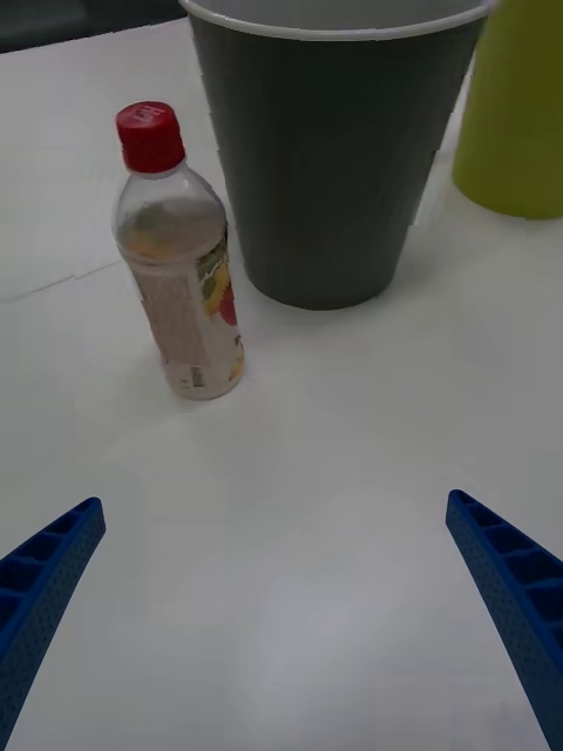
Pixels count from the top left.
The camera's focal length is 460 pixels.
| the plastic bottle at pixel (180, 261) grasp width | 6.0 cm |
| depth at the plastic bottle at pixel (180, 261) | 26.1 cm |
